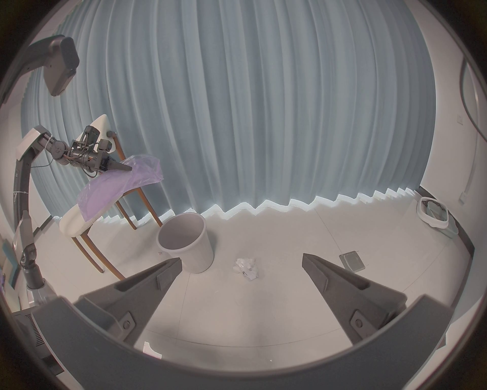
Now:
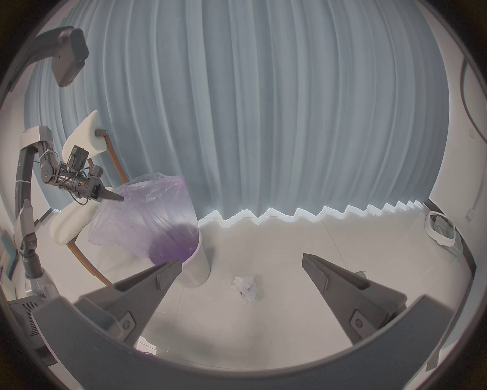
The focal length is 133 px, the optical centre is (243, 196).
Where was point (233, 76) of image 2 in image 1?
[228, 82]
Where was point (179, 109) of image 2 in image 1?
[181, 113]
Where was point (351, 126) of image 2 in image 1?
[334, 121]
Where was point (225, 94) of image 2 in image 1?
[221, 99]
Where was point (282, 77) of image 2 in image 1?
[270, 82]
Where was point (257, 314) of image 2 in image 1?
[259, 293]
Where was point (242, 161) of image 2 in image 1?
[238, 157]
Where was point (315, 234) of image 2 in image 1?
[309, 221]
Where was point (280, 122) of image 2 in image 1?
[270, 121]
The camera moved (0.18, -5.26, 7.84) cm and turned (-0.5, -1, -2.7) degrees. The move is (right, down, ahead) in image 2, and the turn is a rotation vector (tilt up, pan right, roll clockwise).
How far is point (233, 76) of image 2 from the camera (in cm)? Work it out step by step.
Same point in image 1: (228, 82)
Lens distortion: too large to triangulate
Depth: about 46.8 cm
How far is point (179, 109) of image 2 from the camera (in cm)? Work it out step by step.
Same point in image 1: (181, 113)
Lens distortion: too large to triangulate
Depth: about 51.6 cm
